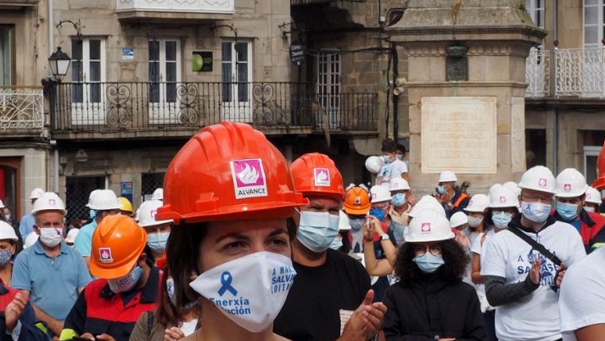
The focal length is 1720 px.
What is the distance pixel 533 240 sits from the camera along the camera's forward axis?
11.6m

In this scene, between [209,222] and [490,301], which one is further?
[490,301]

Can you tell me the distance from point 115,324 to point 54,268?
404cm

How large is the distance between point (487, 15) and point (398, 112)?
1757 centimetres

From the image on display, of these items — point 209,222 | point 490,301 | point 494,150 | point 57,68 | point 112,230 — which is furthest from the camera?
point 57,68

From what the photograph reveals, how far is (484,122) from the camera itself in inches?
807

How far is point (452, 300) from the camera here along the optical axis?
30.2 feet

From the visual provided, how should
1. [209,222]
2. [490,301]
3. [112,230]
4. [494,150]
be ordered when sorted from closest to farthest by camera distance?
[209,222]
[112,230]
[490,301]
[494,150]

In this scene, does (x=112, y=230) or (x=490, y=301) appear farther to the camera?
(x=490, y=301)

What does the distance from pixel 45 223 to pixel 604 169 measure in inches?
292

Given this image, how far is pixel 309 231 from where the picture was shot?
25.5ft

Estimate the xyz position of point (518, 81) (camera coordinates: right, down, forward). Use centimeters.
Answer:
(256, -105, 2053)

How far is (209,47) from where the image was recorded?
41915mm

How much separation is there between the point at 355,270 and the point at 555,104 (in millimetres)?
32385

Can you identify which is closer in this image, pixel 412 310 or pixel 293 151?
pixel 412 310

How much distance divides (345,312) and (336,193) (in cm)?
90

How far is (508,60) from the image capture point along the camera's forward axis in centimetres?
2028

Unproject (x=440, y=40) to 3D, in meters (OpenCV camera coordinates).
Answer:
(1.62, -1.52, 20.36)

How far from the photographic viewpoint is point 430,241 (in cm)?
916

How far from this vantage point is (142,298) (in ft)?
28.4

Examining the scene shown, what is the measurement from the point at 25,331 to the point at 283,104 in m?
34.1

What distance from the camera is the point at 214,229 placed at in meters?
3.57

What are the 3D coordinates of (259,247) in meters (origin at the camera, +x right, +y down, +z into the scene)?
(-0.09, 0.16, 3.54)
